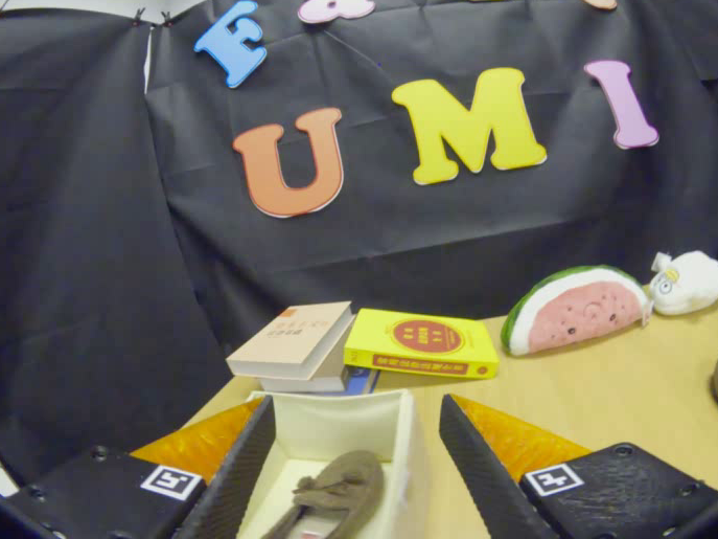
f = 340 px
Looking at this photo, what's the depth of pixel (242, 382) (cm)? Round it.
approximately 66cm
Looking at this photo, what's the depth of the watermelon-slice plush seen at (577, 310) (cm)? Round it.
approximately 51cm
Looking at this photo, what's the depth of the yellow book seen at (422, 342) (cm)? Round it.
approximately 58cm
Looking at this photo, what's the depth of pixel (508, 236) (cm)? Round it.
approximately 80cm
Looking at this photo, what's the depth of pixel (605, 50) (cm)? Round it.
approximately 55cm
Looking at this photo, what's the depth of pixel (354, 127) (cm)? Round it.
approximately 82cm
